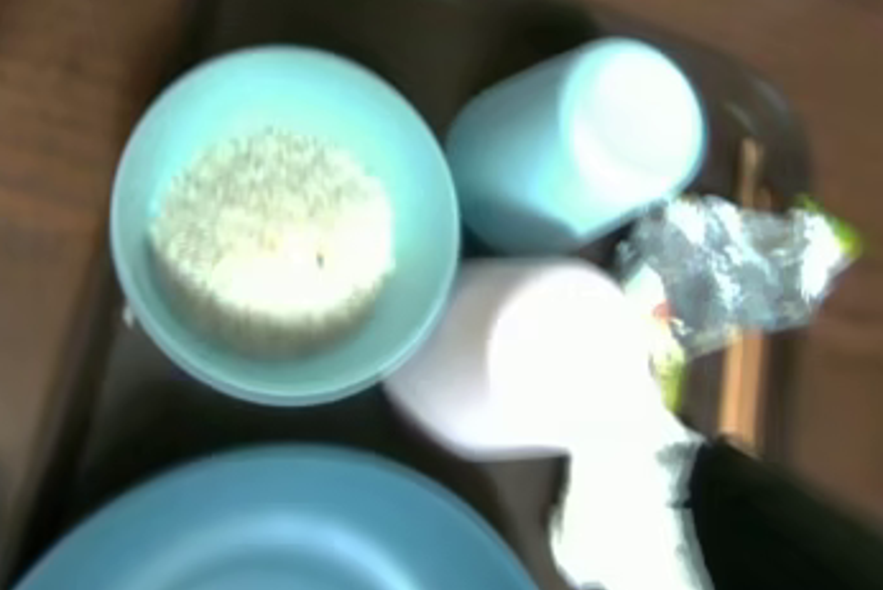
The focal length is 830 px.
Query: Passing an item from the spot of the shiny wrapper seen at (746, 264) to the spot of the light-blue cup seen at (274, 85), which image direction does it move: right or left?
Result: left
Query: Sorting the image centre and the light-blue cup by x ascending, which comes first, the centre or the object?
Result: the object
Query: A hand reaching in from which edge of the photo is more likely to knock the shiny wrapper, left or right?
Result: right
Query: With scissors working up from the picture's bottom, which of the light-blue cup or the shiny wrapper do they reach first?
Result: the shiny wrapper
